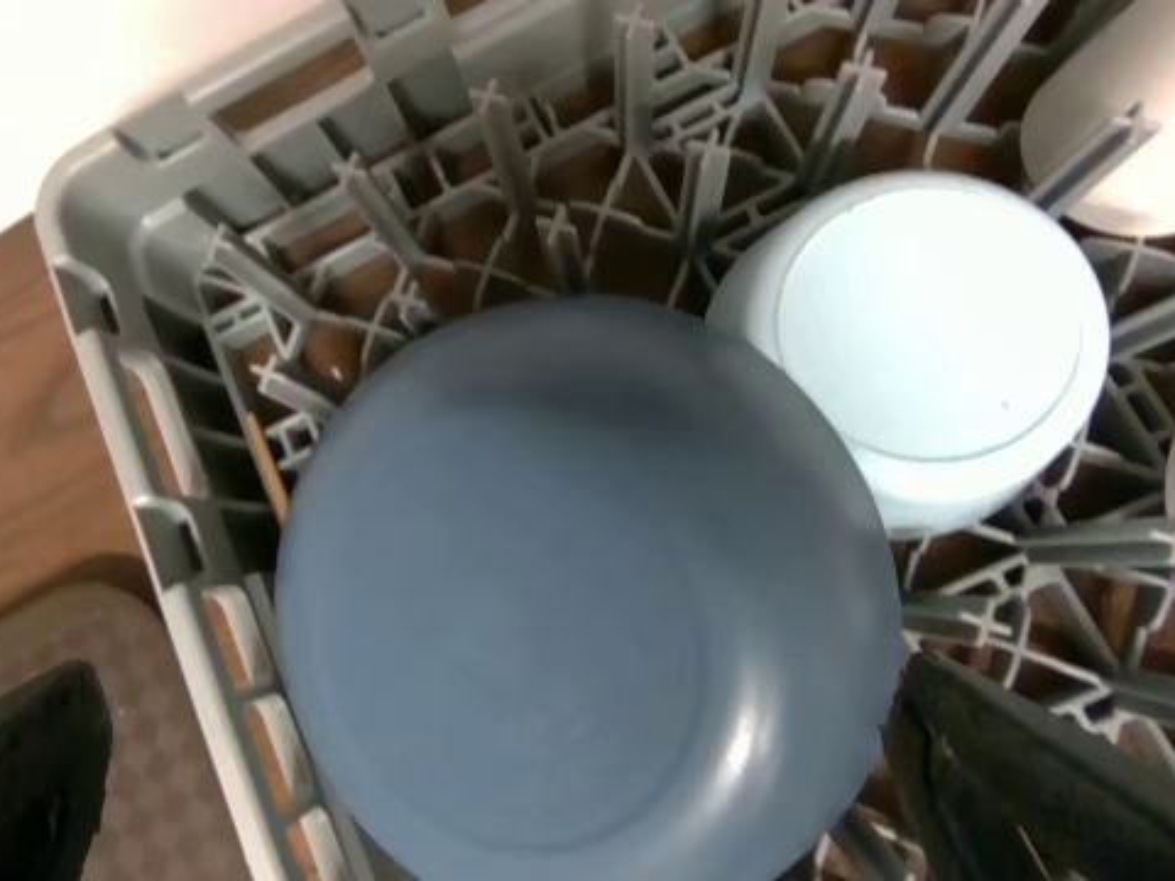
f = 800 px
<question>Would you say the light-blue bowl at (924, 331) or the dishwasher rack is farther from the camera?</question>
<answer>the dishwasher rack</answer>
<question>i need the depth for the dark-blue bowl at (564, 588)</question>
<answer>21.0 cm</answer>
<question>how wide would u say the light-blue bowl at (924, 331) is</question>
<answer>9.7 cm</answer>
